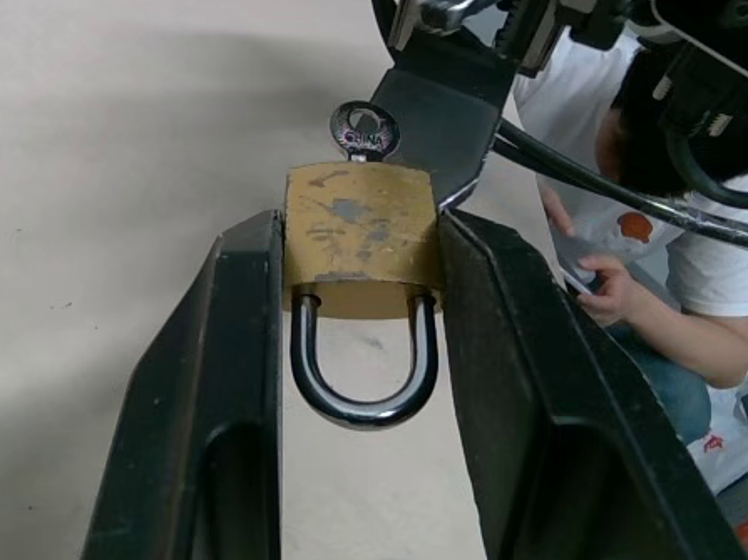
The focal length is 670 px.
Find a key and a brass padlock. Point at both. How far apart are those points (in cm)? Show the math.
Key: pixel (365, 131), depth ≈ 11.6 cm
Brass padlock: pixel (362, 229), depth ≈ 9.6 cm
Difference across the image ≈ 1.6 cm
Depth difference = 11.6 − 9.6 = 2.0 cm
Straight-line distance = √(difference across the image² + depth difference²) = √(1.6² + 2.0²) = 2.6 cm
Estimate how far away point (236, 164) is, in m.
0.252
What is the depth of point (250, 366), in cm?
6.5
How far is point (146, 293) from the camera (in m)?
0.184
